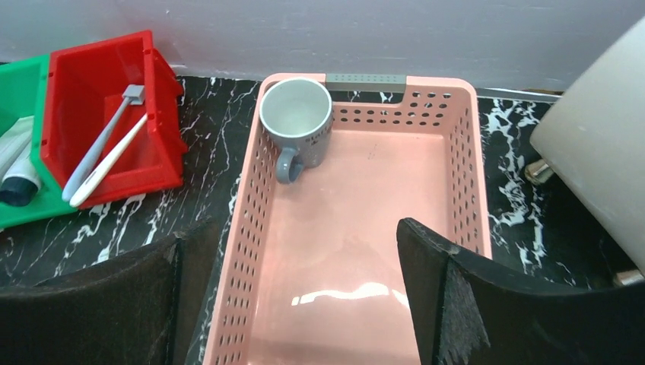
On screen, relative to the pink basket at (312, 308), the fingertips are higher.
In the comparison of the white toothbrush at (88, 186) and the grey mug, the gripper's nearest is the grey mug.
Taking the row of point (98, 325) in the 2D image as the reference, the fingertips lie above it.
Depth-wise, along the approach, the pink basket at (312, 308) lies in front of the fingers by 1.3 inches.
